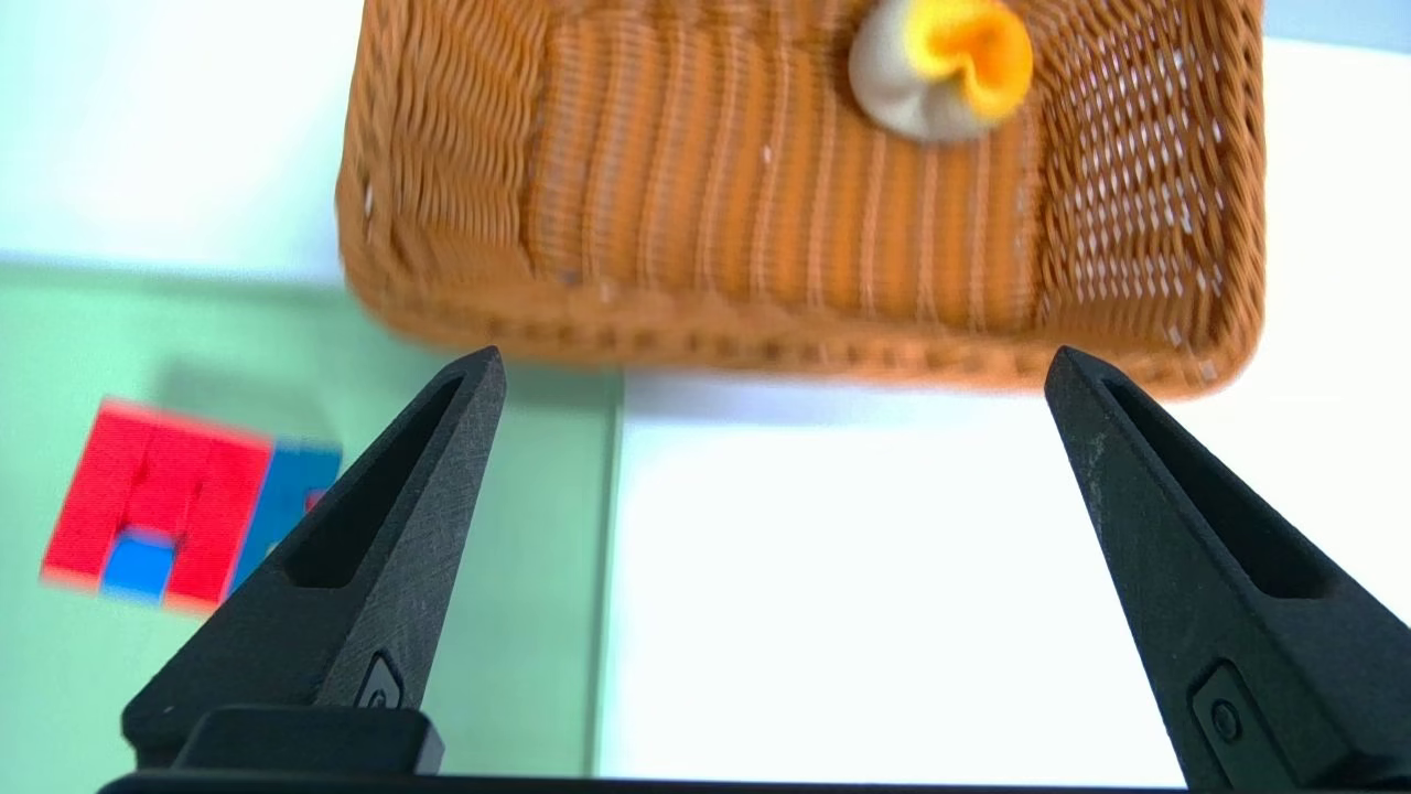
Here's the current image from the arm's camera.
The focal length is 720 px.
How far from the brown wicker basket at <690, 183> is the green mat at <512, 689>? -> ~21.6 centimetres.
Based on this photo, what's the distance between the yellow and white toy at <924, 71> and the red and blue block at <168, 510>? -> ~30.4 centimetres.
